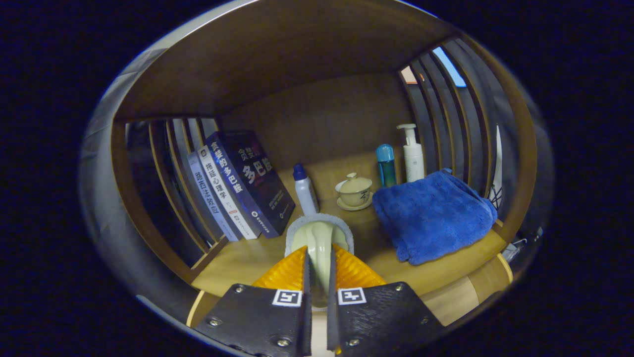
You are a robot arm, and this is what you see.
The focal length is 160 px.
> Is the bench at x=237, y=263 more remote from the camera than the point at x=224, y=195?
no
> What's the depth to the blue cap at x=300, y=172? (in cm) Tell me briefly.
The distance from the camera to the blue cap at x=300, y=172 is 34.5 centimetres.
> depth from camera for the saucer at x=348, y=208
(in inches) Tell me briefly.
From the lens, the saucer at x=348, y=208 is about 13.8 inches away.
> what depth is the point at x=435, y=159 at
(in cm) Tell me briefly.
From the viewpoint of this photo, the point at x=435, y=159 is 31.6 centimetres away.
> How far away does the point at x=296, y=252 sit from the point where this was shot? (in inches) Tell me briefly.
Along the camera's viewing axis, the point at x=296, y=252 is 4.9 inches out.
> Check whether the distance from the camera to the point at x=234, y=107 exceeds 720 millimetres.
no
